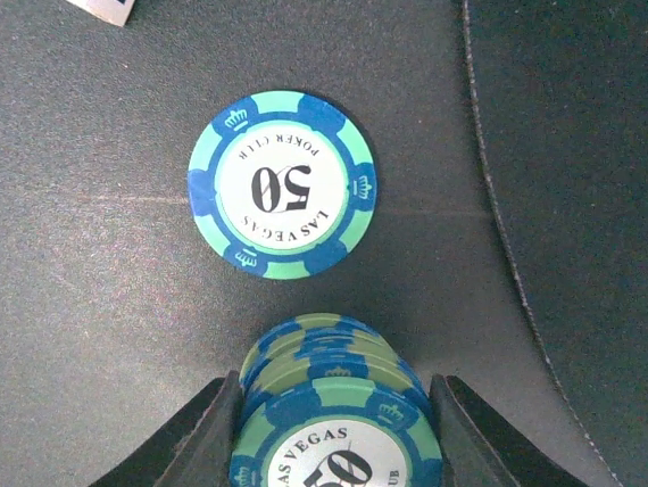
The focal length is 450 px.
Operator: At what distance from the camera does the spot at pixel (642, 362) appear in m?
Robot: 0.107 meters.
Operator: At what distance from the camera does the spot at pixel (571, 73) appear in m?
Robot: 0.091 meters.
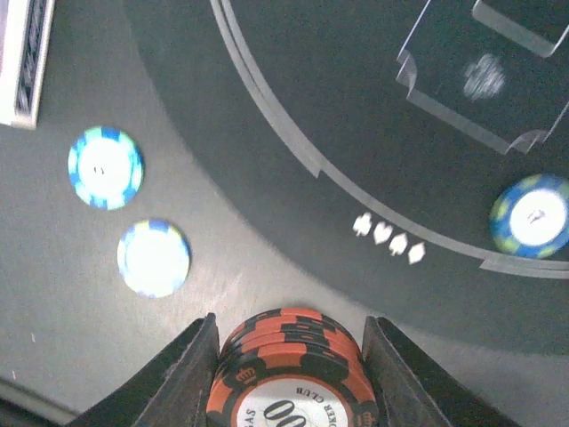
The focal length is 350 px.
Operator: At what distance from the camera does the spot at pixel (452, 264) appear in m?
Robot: 0.184 meters.
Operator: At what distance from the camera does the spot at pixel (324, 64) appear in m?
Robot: 0.174 meters.
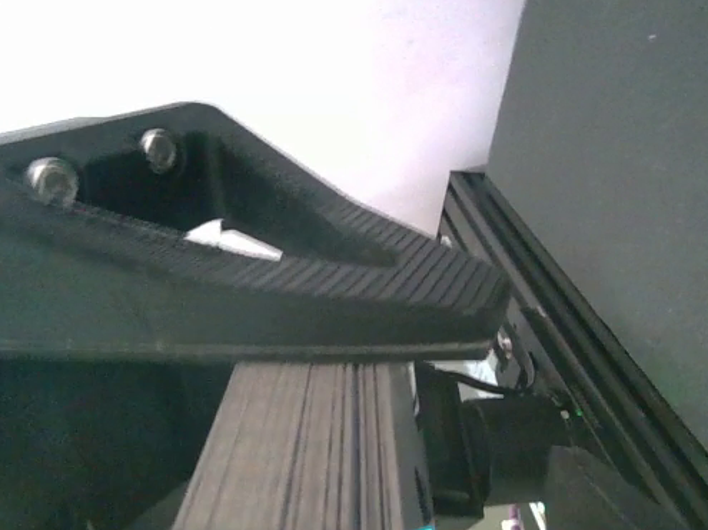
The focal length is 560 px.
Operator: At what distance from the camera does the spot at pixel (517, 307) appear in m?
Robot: 0.395 meters.
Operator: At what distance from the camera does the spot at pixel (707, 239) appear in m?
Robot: 0.235 meters.
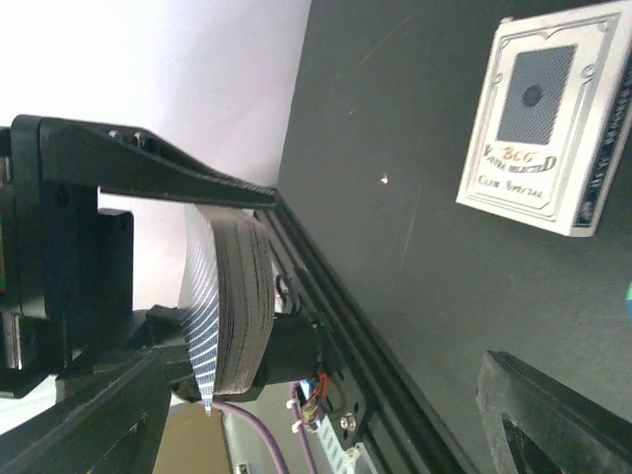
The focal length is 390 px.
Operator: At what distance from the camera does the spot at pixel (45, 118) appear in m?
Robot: 0.123 meters.
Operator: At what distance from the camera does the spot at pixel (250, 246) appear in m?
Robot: 0.119 meters.
